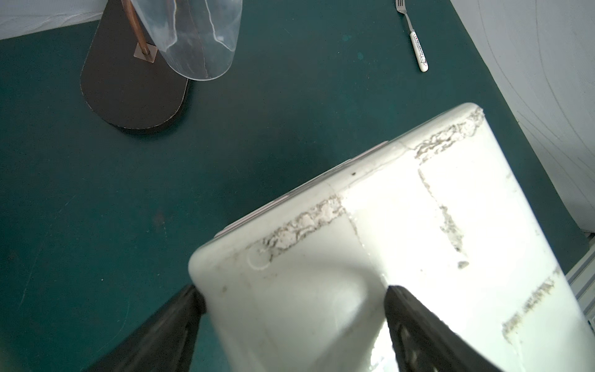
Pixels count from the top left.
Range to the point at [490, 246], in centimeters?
11.2 centimeters
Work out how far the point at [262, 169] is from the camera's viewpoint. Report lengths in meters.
0.320 meters
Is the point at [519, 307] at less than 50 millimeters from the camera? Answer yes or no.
no
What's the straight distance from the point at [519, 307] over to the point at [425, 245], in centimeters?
6.6 centimeters
